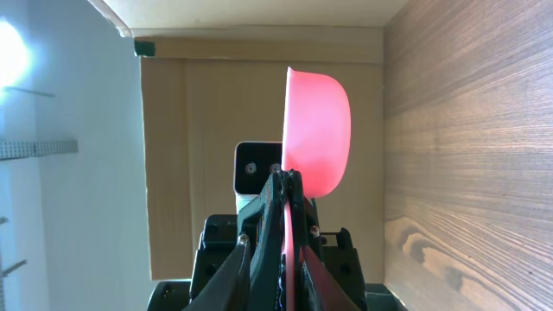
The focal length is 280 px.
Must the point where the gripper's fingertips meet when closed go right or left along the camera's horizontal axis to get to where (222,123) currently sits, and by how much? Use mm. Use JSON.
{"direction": "left", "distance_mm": 156}

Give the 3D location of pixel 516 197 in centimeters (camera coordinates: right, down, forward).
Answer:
(35.9, 6.3, 41.0)

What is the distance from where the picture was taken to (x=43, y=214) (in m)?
2.43

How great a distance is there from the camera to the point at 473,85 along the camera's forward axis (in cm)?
49.1

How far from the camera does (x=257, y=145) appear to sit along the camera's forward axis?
21.9cm

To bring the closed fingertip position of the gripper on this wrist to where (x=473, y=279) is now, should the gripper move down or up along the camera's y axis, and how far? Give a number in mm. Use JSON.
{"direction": "down", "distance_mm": 188}

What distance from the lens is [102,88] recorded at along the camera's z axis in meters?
2.38

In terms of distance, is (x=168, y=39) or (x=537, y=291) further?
(x=168, y=39)

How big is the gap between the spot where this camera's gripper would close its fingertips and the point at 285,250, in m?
0.01

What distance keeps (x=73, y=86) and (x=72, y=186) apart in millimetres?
858

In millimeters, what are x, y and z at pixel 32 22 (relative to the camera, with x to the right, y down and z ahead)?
(-2026, -1118, 2333)

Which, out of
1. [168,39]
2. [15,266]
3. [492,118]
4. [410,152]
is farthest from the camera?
[15,266]

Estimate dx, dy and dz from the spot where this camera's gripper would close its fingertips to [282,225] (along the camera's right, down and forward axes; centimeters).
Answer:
(0.4, -0.8, 1.1)

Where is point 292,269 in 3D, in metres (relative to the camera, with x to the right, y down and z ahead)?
(0.007, 0.043, 0.104)

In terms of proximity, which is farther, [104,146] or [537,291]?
[104,146]

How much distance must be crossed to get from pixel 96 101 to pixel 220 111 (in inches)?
81.70

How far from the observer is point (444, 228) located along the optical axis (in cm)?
57.7

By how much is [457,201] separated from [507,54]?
267mm

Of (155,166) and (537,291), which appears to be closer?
(537,291)

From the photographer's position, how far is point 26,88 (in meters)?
2.33

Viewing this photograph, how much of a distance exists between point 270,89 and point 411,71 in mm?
386

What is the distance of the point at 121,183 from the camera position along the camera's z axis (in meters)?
2.44

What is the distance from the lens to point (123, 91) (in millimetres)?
2387

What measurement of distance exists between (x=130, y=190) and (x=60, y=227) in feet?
2.31

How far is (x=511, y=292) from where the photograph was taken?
422 millimetres

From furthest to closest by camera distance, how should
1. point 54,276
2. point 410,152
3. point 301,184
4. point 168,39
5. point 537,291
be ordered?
point 54,276 → point 168,39 → point 410,152 → point 537,291 → point 301,184

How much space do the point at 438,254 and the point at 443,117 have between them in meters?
0.29
